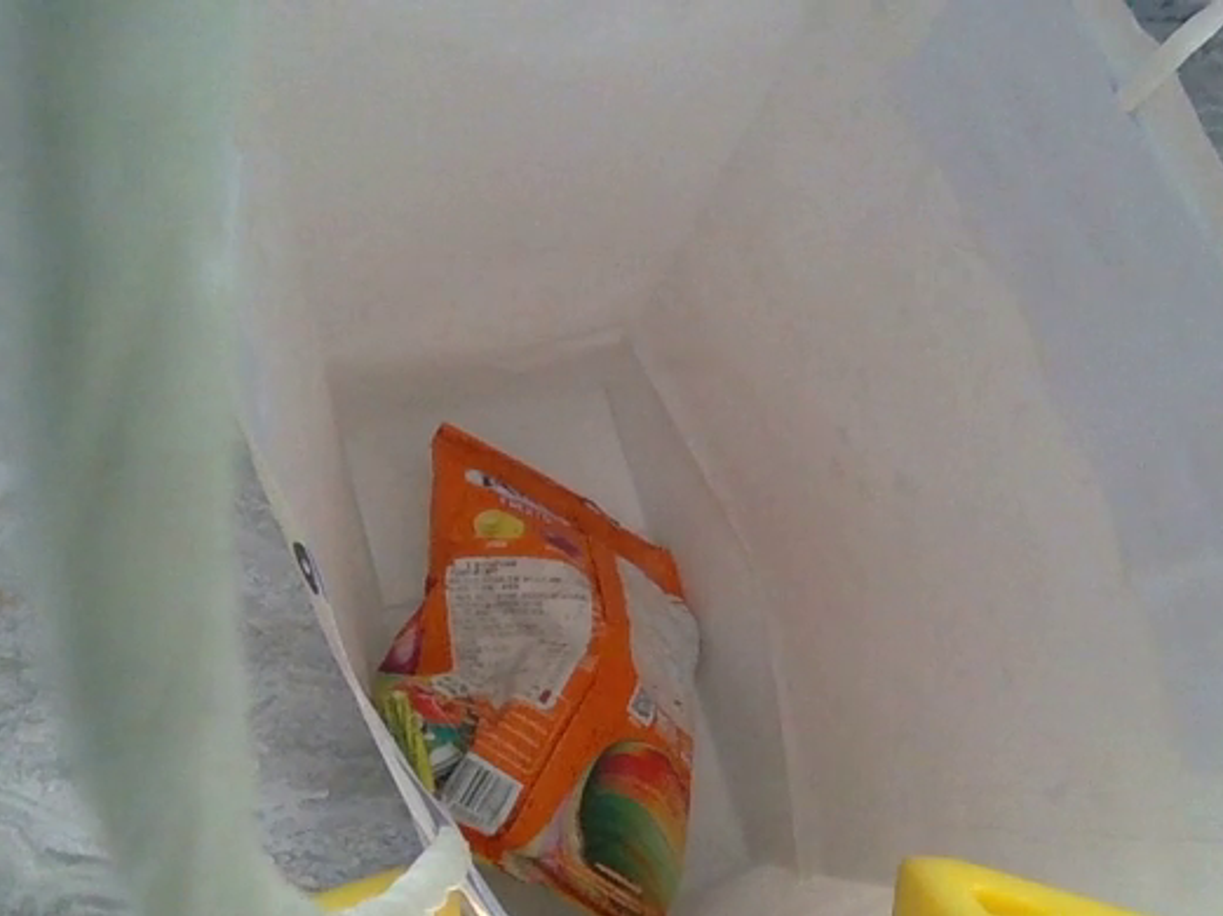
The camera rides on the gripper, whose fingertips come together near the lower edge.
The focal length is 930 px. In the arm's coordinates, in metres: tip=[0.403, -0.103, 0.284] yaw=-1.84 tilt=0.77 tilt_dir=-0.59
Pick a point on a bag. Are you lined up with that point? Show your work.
Bag: at (1024, 470)
Spot straight below the gripper: (461, 849)
Gap right in the image ≈ 0.103 m
Gap up in the image ≈ 0.085 m
Image right, in the arm's axes = (cos(yaw), sin(yaw)) = (cos(-1.84), sin(-1.84)) = (-0.266, -0.964)
Image up, in the arm's axes = (-sin(yaw), cos(yaw)) = (0.964, -0.266)
Move = gap right × image right + gap up × image up = 0.103 × (-0.266, -0.964) + 0.085 × (0.964, -0.266) = (0.055, -0.122) m
Goal = tip + move = (0.403, -0.103) + (0.055, -0.122) = (0.458, -0.225) m
Distance to move = √(0.055² + (-0.122)²) = 0.134 m
Lined up (within 0.02 m)? 0.134 ≥ 0.02, so no
